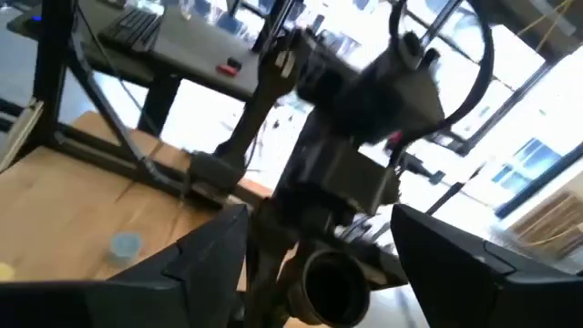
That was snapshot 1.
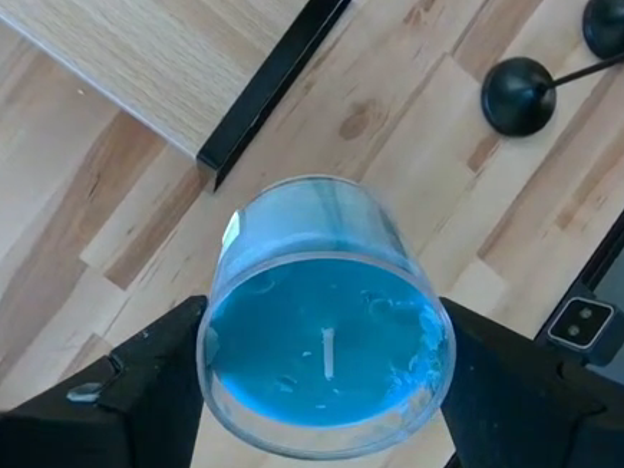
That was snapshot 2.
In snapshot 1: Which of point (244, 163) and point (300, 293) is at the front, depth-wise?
I'd say point (300, 293).
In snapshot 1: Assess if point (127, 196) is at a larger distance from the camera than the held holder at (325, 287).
yes
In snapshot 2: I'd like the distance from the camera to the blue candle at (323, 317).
Approximately 91 millimeters.
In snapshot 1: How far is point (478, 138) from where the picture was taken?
The camera is 4337 millimeters from point (478, 138).
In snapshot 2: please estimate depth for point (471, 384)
About 84 millimeters from the camera.
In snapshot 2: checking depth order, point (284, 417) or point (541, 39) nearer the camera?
Point (284, 417), I think.
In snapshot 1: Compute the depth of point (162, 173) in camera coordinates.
709 millimeters, roughly.
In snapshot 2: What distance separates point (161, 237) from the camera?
About 359 millimeters.
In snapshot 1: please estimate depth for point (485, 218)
The depth is 4530 millimeters.
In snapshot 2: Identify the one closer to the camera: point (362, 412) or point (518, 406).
Point (518, 406) is closer to the camera.
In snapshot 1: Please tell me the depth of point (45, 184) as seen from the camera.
Point (45, 184) sits about 553 millimeters away.
